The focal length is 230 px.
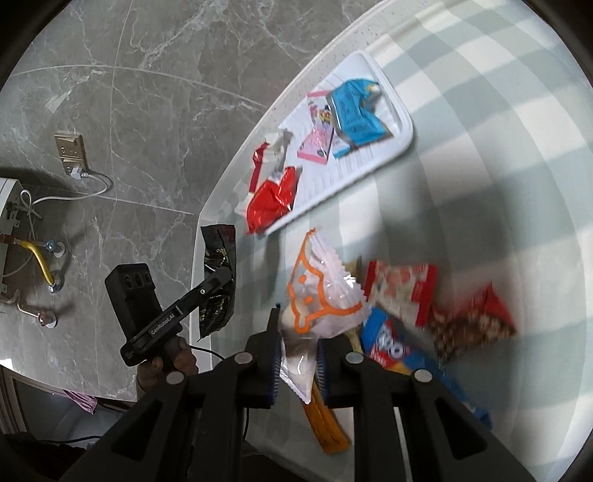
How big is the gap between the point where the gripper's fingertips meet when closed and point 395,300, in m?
0.074

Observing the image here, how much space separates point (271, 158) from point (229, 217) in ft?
0.872

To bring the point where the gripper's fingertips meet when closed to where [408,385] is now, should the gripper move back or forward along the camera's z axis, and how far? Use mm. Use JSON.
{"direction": "back", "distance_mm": 67}

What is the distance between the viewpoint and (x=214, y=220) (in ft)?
2.208

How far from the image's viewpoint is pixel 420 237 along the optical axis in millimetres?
157

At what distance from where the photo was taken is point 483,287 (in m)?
0.110

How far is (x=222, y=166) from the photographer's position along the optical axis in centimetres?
46.6

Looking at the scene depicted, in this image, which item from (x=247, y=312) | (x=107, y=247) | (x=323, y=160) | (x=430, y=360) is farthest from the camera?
(x=107, y=247)

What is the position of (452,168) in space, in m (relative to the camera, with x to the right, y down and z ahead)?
(0.120, -0.068, 0.135)

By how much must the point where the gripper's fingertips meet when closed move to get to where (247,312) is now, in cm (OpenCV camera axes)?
(-8.9, 6.4, 25.9)

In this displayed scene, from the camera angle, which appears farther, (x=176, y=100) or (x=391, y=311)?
(x=176, y=100)

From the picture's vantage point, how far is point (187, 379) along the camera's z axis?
64mm

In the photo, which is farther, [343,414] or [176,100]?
[176,100]

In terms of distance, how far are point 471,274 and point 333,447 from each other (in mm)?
206

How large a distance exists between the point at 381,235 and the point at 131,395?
27.95 inches

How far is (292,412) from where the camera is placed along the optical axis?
24.6cm

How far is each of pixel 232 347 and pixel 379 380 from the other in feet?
1.359

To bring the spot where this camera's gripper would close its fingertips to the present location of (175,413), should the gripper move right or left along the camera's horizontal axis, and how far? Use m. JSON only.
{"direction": "left", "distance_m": 0.036}

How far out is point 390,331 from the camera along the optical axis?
14.6 centimetres

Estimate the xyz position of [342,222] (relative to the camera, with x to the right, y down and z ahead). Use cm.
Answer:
(4.7, -3.5, 23.0)

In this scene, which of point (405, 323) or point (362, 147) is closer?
point (405, 323)

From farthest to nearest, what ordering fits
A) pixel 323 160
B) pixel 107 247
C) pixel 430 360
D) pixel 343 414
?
pixel 107 247 > pixel 323 160 > pixel 343 414 > pixel 430 360

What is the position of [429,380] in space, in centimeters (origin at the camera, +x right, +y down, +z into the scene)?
(4.4, 4.2, 5.8)

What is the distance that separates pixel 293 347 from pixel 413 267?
0.345 feet

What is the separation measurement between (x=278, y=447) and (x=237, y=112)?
1.784 ft

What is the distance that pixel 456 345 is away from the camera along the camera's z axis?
4.32 inches

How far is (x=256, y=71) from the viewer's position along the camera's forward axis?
0.250 meters
